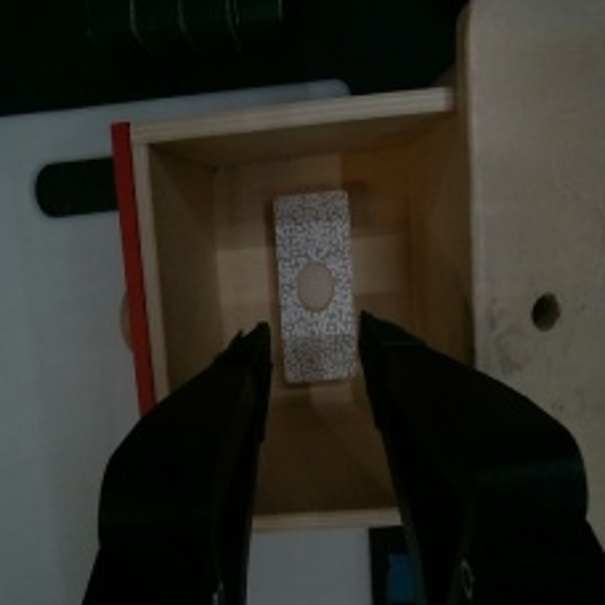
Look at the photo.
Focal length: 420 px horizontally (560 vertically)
**Question:** I'd like the distance from the camera to the point at 391,364. Measure in inches.
**Answer:** 4

**Question:** 5.4 inches — is the drawer near 189,295 closer than that to the camera?
**Answer:** No.

**Question:** What is the depth value of the rice near 314,269? Measure in inches.
**Answer:** 8

**Question:** Report the point-to-point distance between the light wooden box near 553,189 and the rice near 314,269. Measure in inches.
**Answer:** 4

**Question:** Which one is less deep in the scene, the point at 386,497 or the light wooden box near 553,189?
**Answer:** light wooden box near 553,189

**Question:** Need depth of the point at 189,237 from the camera. Measure in inches.
**Answer:** 7

**Question:** please estimate depth for the point at 343,19
Measure in inches.
**Answer:** 9

